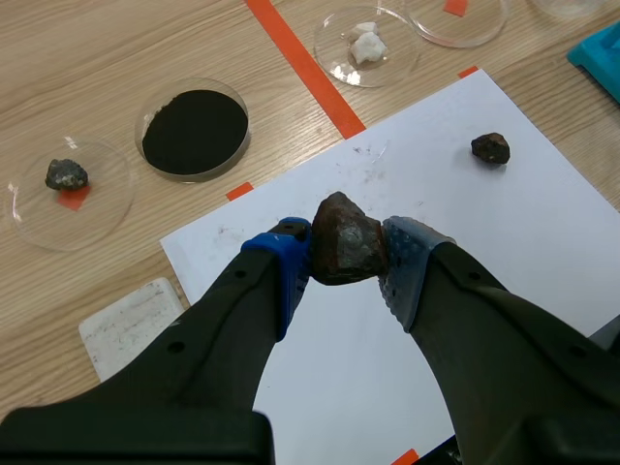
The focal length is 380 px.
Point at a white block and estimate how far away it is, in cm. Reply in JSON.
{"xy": [132, 325], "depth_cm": 23.8}
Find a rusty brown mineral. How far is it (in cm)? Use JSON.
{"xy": [347, 238], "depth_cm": 12.3}
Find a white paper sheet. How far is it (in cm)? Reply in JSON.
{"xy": [504, 242], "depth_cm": 27.1}
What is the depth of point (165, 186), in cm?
28.6
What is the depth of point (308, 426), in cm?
23.2
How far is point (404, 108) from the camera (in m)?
0.309
